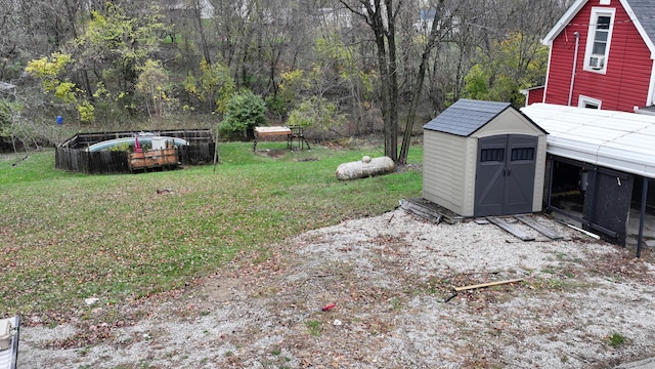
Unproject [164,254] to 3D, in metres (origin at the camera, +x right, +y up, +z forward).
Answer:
(-3.88, -1.67, 12.01)

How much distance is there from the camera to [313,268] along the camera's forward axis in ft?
34.6

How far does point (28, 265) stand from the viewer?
11453mm

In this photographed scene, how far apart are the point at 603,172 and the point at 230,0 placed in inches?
1305

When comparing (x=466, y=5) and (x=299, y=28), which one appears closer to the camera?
(x=466, y=5)

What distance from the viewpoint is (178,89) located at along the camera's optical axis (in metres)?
42.2

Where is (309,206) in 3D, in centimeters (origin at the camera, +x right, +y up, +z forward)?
(-55, -68, 1560)

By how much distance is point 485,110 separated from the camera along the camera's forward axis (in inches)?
503

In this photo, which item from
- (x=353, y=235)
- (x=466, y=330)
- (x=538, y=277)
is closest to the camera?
(x=466, y=330)

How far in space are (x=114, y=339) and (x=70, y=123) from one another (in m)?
32.0

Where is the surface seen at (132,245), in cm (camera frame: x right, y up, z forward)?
(-491, -153, 1273)

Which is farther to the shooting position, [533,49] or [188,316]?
[533,49]

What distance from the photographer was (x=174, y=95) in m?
41.2

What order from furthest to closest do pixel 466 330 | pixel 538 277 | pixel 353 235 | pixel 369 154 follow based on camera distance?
pixel 369 154
pixel 353 235
pixel 538 277
pixel 466 330

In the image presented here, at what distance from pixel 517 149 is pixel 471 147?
4.53 ft

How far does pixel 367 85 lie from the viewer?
3850 centimetres

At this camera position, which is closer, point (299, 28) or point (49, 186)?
point (49, 186)

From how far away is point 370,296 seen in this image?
30.1 feet

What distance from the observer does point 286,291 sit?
9.52 meters

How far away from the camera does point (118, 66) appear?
38.5m

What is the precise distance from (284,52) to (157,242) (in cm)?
3107

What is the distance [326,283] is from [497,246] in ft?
13.7

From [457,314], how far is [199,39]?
38.6m
